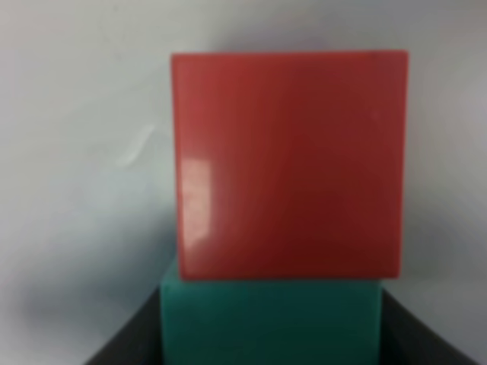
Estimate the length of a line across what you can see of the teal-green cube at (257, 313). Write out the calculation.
Real span ~ 4.5 cm
Edge pixels: (160, 313), (380, 313)
Apparent span = 380 - 160 = 220 px
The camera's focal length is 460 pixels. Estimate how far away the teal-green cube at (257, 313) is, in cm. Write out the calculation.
Depth = focal length * real span / apparent span = 460 * 4.5 / 220 = 9.4 cm
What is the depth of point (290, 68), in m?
0.08
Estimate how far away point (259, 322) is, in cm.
9.6
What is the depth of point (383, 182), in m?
0.09
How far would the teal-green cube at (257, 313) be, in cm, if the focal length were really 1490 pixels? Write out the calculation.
Depth = focal length * real span / apparent span = 1490 * 4.5 / 220 = 30.5 cm
